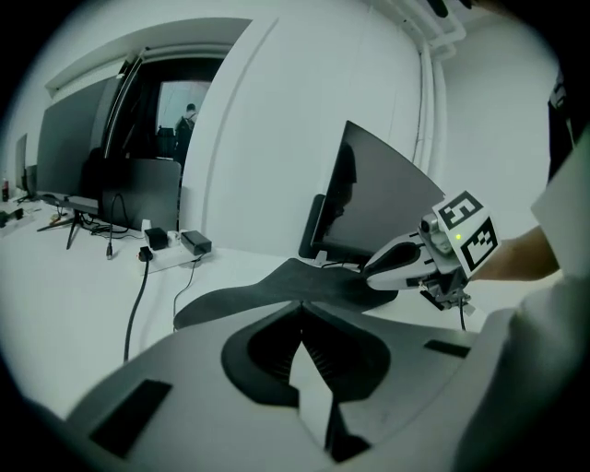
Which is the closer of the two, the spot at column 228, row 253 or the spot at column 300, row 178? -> the spot at column 228, row 253
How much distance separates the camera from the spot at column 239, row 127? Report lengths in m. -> 0.409 meters
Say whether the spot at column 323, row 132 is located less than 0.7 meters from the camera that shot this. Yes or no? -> yes
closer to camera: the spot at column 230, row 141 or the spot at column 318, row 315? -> the spot at column 318, row 315
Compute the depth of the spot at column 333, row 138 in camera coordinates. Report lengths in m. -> 0.503 meters
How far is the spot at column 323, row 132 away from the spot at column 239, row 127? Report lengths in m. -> 0.325 meters
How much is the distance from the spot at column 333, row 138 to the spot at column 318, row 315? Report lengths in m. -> 0.631 meters
